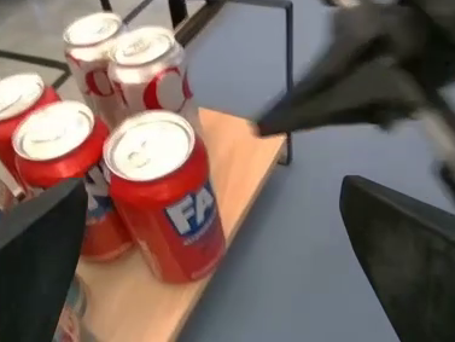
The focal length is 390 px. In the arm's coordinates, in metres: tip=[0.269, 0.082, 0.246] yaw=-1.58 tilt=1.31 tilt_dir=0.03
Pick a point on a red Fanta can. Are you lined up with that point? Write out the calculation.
Red Fanta can: pixel (21, 93)
Where the gripper would land if lowered vertically: below the image
Error right in the image ~ -0.145 m
Error up in the image ~ 0.190 m
Image right, in the arm's axes = (cos(yaw), sin(yaw)) = (cos(-1.58), sin(-1.58)) = (-0.009, -1.000)
Image up, in the arm's axes = (-sin(yaw), cos(yaw)) = (1.000, -0.009)
Move = error right * image right + error up * image up = -0.145 * (-0.009, -1.000) + 0.190 * (1.000, -0.009) = (0.191, 0.143) m
Goal = tip + move = (0.269, 0.082) + (0.191, 0.143) = (0.460, 0.225) m
Distance to move = sqrt(0.191**2 + 0.143**2) = 0.239 m
Lined up (within 0.02 m)? 0.239 >= 0.02, so no
